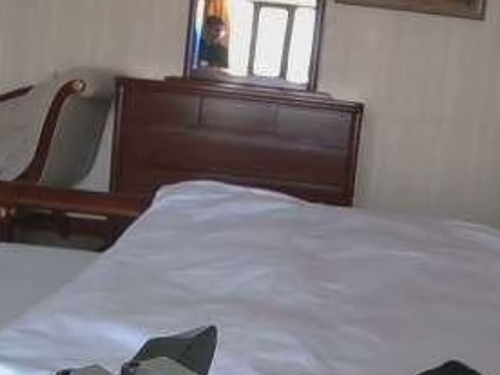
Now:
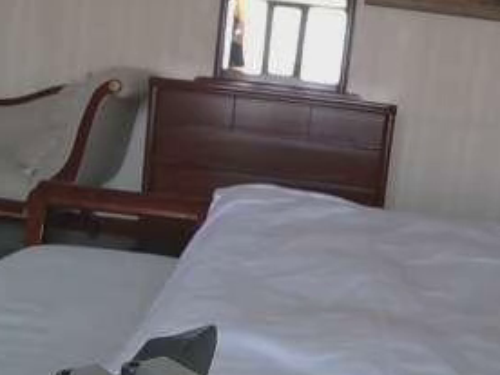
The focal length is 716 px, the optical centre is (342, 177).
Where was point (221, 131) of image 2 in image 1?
[188, 130]
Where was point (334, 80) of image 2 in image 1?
[304, 79]
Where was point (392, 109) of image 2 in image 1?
[359, 108]
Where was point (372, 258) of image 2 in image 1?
[284, 251]
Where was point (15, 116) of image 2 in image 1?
out of view
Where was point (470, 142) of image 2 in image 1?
[442, 140]
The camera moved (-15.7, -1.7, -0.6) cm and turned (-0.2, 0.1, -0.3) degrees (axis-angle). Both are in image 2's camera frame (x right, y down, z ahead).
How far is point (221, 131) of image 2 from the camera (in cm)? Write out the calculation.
Same point in image 1: (188, 130)
Lens distortion: small
Without the rotation = (188, 130) rotated by (0.2, -0.1, 0.3) degrees = (187, 127)
Disparity in x = 187 - 221 = -34 px
Pixels from centre = 187 - 342 = -155 px
Depth = (focal length * move right - pixels from centre * move ahead) / disparity = (716 * (-15.7) - (-155) * (-0.6)) / (-34) = (-11241.2 - 93) / (-34) = -11334.2 / (-34) = 333.4 cm
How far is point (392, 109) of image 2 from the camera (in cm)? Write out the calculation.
Same point in image 1: (359, 108)
Lens distortion: small
Without the rotation = (359, 108) rotated by (0.2, -0.1, 0.3) degrees = (358, 106)
Disparity in x = 358 - 392 = -34 px
Pixels from centre = 358 - 342 = 16 px
Depth = (focal length * move right - pixels from centre * move ahead) / disparity = (716 * (-15.7) - 16 * (-0.6)) / (-34) = (-11241.2 - (-9.6)) / (-34) = -11231.6 / (-34) = 330.3 cm
